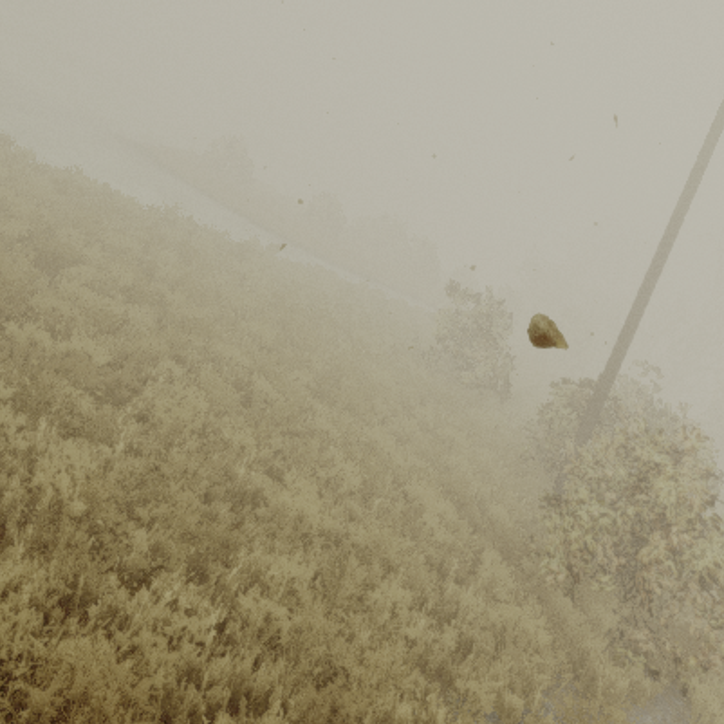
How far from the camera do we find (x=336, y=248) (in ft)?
97.5

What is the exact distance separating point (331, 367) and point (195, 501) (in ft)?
21.1

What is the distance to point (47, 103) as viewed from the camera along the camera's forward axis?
27.5 metres

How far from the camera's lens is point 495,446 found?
12.2 metres

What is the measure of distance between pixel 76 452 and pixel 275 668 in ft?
8.48

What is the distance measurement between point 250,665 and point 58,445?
9.33 ft

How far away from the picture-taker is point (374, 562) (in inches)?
241

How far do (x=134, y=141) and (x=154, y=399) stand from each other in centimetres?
2800

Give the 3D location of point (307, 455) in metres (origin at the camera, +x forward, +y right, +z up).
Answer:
(7.66, -0.66, -1.17)

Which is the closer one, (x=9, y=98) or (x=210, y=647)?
(x=210, y=647)

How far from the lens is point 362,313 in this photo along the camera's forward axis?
1779cm

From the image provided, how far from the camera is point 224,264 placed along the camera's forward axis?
15238 mm

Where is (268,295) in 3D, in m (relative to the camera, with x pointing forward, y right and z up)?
(13.77, -2.16, 1.62)

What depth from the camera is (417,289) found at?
32217 mm

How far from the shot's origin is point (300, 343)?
1188cm

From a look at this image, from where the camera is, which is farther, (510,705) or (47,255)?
(47,255)

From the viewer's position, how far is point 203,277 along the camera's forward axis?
13.3 m

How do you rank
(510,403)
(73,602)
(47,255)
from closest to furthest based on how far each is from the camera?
(73,602)
(47,255)
(510,403)

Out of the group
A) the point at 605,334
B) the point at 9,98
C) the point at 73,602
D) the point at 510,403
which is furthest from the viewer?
the point at 605,334

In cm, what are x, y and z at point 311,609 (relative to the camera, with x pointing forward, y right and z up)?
(506, -39, -202)

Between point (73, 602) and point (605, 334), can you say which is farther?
point (605, 334)
